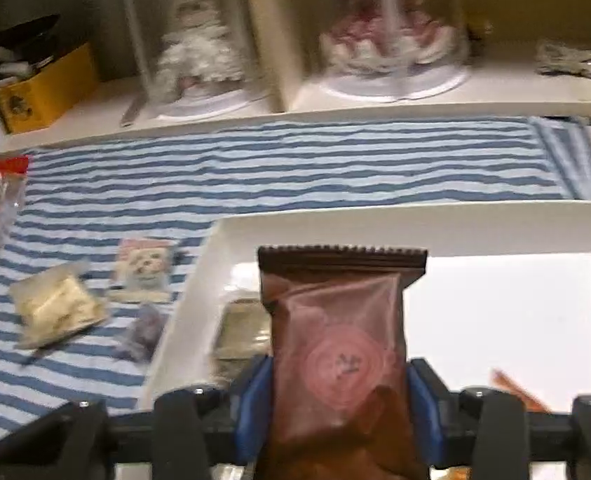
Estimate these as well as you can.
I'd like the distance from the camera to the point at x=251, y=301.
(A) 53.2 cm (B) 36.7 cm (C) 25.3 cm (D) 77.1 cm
B
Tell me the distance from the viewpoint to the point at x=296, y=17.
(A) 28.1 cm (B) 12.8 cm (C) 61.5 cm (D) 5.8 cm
C
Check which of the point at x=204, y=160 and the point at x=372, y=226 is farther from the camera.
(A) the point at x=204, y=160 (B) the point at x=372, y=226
A
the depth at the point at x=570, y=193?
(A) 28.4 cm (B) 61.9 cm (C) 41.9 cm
C
